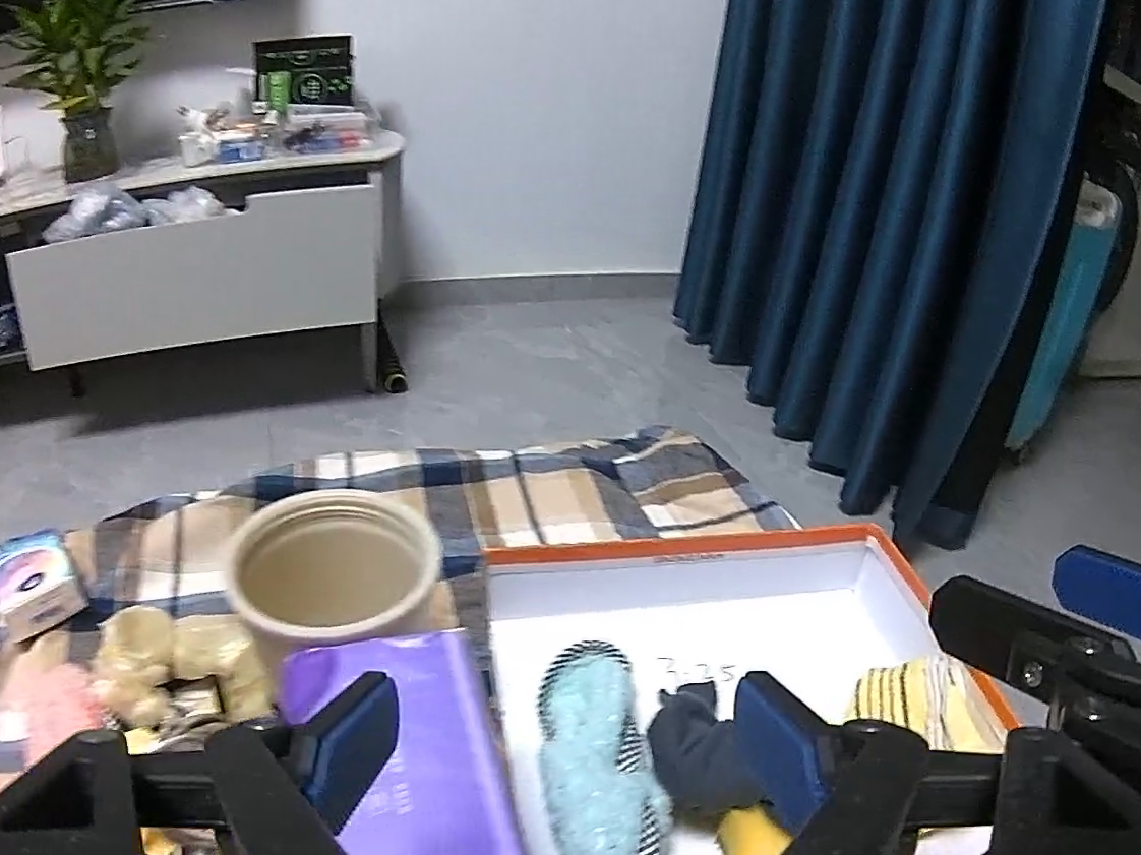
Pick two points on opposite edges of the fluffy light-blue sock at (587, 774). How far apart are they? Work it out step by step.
True size ≈ 4.4 cm
Endpoints: (540, 787), (646, 759)
Apparent size = √((646 − 540)² + (787 − 759)²) = 110 px
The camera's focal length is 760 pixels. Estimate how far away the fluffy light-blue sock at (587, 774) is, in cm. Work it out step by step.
Distance from the camera = focal length × true size ÷ apparent size = 760 × 4.4 ÷ 110 = 30.4 cm
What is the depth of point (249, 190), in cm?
100.5
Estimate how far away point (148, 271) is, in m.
0.935
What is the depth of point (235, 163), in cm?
99.0
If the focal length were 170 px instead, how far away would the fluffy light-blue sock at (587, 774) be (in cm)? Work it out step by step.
Distance from the camera = focal length × true size ÷ apparent size = 170 × 4.4 ÷ 110 = 6.8 cm
